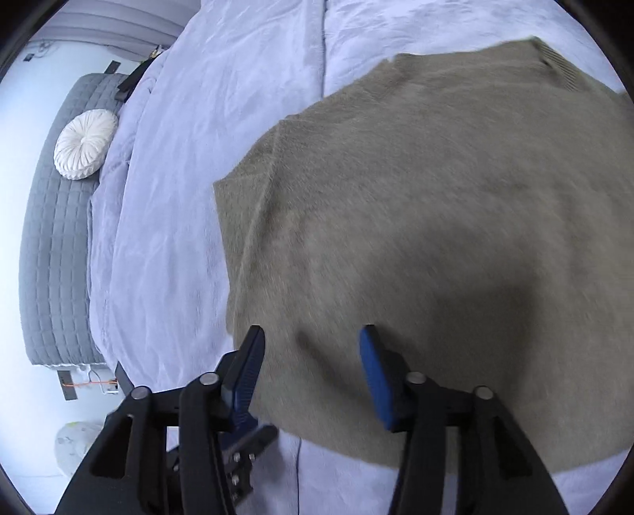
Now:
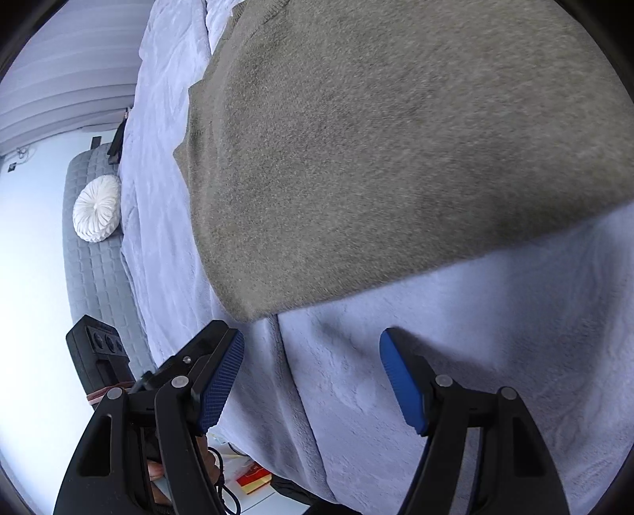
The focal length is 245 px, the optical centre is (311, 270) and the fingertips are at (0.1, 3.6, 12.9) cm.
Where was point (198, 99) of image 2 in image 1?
[293, 152]
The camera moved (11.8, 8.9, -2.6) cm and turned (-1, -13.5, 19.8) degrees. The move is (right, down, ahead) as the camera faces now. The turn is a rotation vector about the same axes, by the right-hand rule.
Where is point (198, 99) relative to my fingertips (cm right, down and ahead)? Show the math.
In image 1: (293, 152)
Lens distortion: too large to triangulate
Estimated depth ~ 17.9 cm
Right of the camera ~ -11.1 cm
Down from the camera ~ -16.9 cm
From the fingertips = (right, down, depth) - fingertips = (-11.1, -16.9, 17.9) - (0.1, 3.6, 12.9) = (-11.2, -20.5, 5.0) cm
Between the fingers? no
